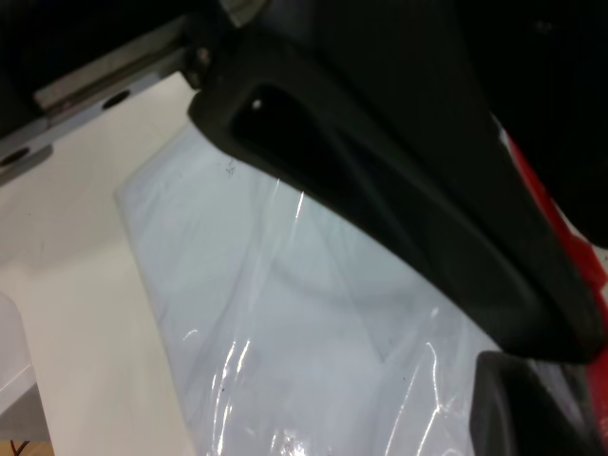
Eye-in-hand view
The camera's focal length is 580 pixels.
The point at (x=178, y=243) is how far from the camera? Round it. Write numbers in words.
Thirty-four centimetres.
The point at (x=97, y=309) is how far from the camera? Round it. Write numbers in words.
Thirty-six centimetres.
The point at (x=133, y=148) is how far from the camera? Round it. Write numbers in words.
Thirty-nine centimetres.
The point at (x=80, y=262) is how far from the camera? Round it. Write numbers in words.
Thirty-eight centimetres.
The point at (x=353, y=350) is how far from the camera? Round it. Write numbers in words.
Twenty-six centimetres.
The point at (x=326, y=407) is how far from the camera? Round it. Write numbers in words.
Twenty-five centimetres.
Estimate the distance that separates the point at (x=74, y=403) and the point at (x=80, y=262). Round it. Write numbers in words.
Nine centimetres.
